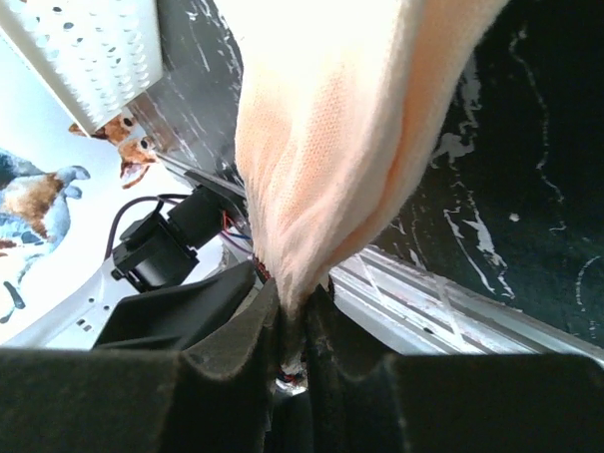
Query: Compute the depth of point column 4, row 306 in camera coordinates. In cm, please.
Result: 69.0
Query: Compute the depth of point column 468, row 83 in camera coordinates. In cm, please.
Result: 10.5
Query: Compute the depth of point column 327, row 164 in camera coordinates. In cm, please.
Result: 10.3
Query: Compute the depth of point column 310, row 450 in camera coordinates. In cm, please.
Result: 18.4
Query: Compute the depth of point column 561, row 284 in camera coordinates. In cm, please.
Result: 12.8
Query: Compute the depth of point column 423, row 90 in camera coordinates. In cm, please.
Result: 8.9
